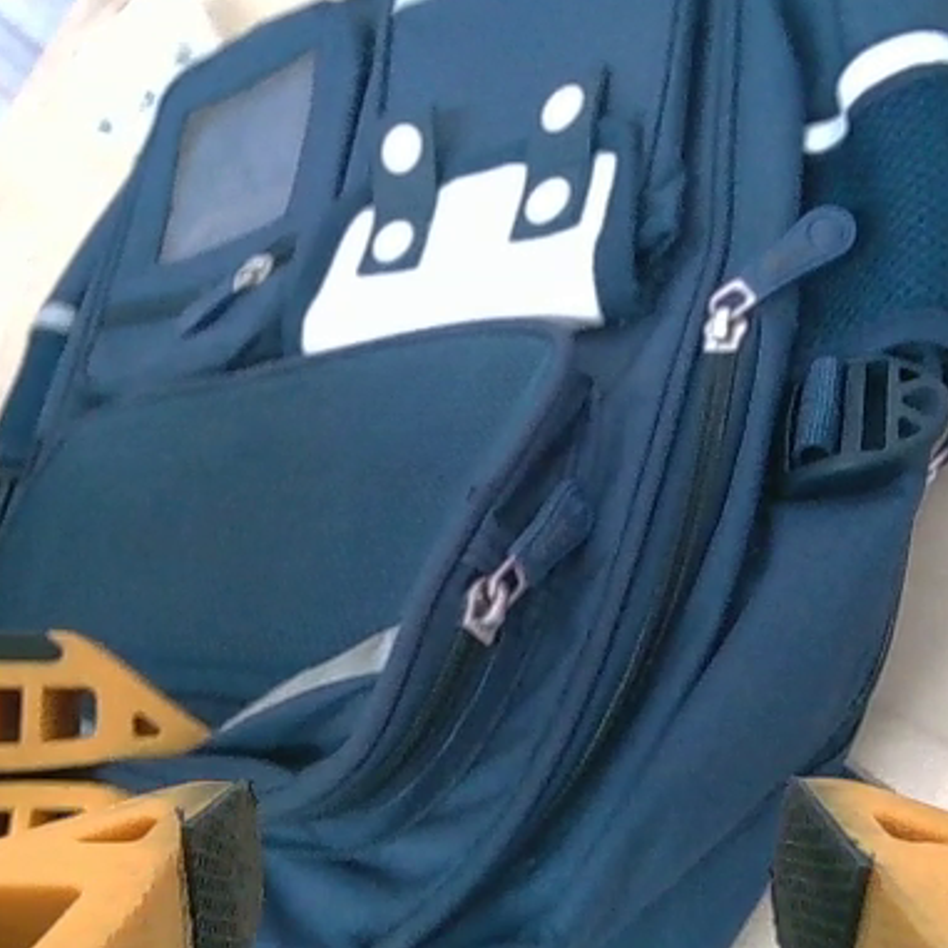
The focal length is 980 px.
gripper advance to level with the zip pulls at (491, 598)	9 centimeters
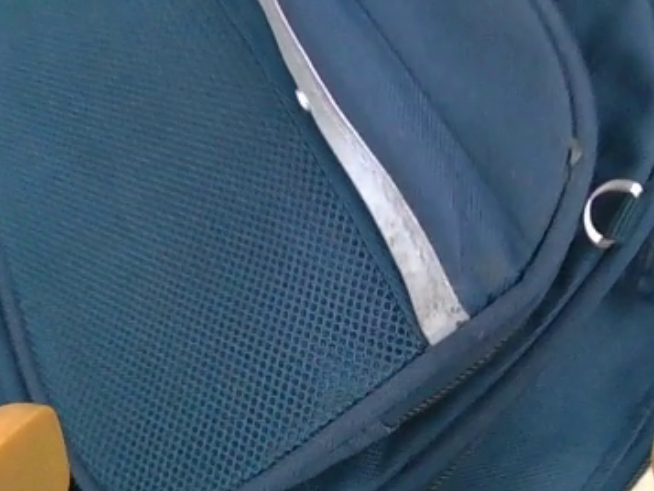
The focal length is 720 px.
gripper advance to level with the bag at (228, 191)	8 centimeters
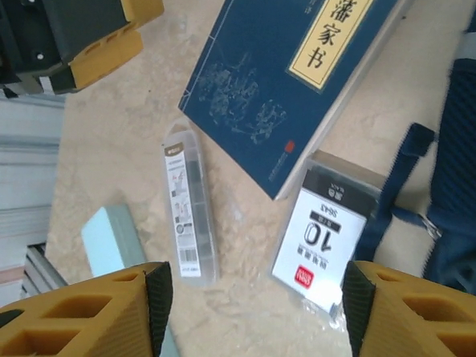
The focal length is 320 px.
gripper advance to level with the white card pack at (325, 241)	8 centimeters
